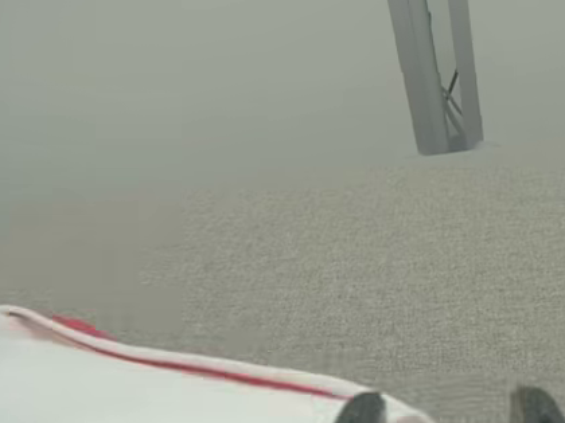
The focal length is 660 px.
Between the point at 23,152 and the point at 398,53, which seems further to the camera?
the point at 23,152

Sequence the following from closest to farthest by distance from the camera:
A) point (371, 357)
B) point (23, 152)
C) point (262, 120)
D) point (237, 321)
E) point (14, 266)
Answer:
1. point (371, 357)
2. point (237, 321)
3. point (14, 266)
4. point (262, 120)
5. point (23, 152)

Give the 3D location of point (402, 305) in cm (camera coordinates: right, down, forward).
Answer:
(4.7, 3.7, 26.6)

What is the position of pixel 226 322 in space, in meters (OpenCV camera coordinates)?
(-0.024, 0.047, 0.290)

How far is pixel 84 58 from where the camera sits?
2.438 feet

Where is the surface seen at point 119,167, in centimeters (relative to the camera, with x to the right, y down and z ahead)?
(-17.0, -4.2, 79.3)

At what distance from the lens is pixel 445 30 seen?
26.04 inches

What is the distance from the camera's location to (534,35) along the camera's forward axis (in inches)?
25.07

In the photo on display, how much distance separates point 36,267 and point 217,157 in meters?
0.386

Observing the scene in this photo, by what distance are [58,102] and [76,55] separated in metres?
0.056

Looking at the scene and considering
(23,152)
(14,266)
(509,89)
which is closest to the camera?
(14,266)

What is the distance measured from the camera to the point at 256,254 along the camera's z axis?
1.113 feet

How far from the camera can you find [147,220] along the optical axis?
41.6 centimetres

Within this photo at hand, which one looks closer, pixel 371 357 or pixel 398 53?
pixel 371 357

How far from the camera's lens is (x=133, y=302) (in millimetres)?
326

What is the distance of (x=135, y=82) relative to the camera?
0.744 meters

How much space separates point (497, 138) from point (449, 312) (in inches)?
18.81

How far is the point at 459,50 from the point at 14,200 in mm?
514

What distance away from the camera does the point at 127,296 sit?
33.3 cm

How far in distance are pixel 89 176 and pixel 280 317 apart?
567 mm

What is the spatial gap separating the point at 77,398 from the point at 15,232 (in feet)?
1.145

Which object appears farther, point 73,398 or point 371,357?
point 371,357

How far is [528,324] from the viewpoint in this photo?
232mm
